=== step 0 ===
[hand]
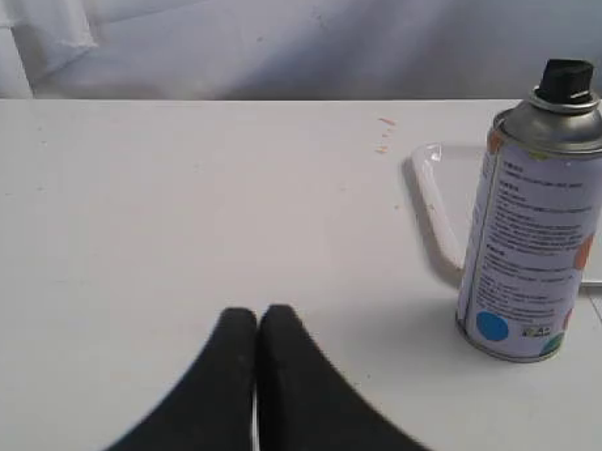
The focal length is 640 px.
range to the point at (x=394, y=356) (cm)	37.7
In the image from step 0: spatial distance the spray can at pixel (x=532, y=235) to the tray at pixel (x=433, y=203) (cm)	17.8
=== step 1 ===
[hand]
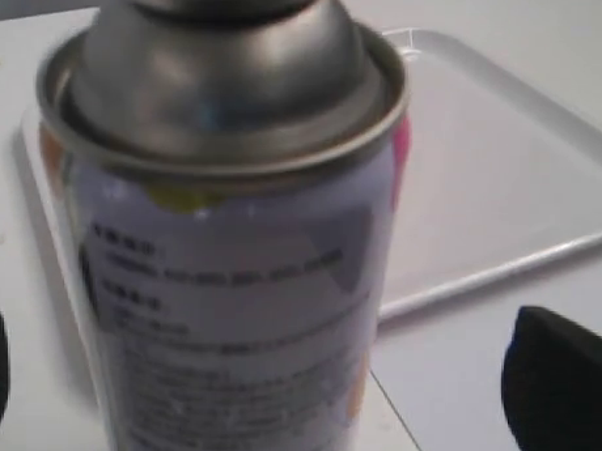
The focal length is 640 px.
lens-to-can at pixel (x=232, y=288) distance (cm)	9.0
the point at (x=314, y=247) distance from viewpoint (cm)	9.0
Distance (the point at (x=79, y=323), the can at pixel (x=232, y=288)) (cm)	14.8
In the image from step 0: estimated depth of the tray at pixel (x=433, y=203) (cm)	50.6
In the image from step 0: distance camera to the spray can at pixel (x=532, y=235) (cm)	32.9
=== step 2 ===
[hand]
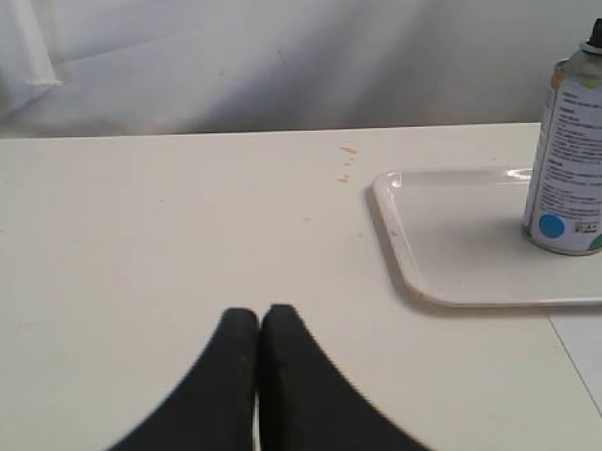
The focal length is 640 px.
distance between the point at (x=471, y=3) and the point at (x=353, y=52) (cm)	15.1
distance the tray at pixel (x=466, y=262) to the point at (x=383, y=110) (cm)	40.2
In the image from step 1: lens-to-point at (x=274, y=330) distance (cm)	9.7
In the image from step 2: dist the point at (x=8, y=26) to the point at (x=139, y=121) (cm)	18.8
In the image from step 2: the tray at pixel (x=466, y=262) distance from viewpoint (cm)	48.4
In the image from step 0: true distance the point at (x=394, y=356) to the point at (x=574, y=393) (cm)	9.3
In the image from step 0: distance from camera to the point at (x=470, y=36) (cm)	80.1
